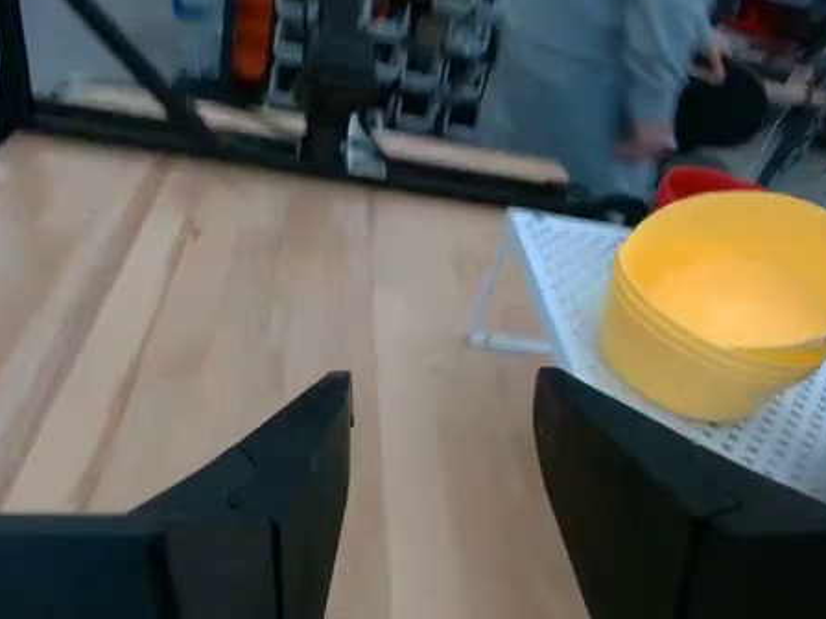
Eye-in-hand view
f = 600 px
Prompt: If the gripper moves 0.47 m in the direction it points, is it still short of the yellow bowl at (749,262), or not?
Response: nope

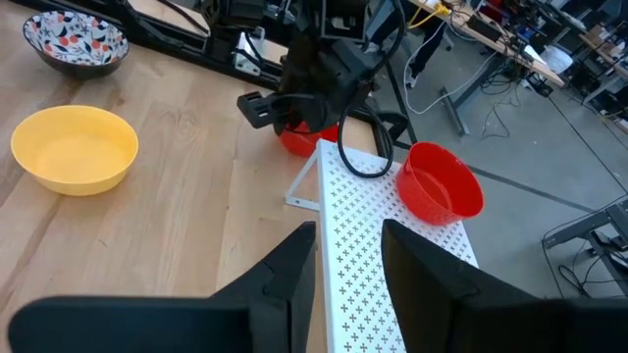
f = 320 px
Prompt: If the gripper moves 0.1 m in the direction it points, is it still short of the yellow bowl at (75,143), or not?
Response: yep

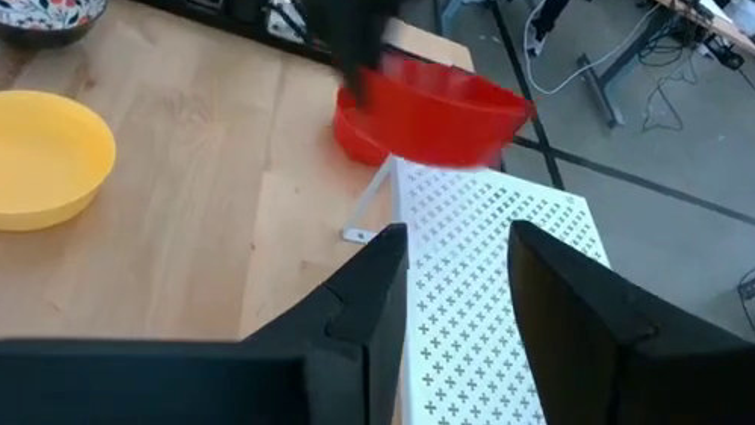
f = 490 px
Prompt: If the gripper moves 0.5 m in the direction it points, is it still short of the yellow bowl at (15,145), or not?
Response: nope

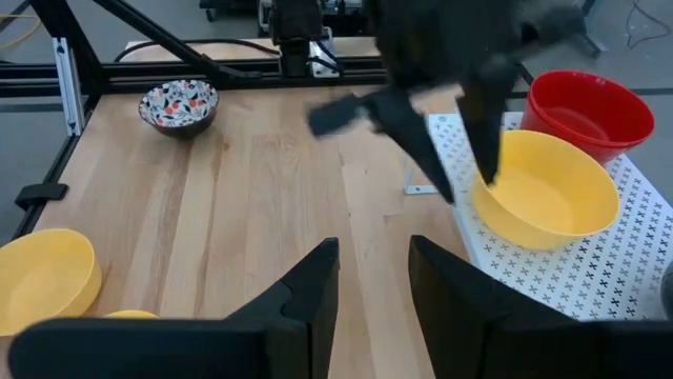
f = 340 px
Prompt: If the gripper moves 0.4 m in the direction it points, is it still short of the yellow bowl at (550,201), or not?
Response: nope

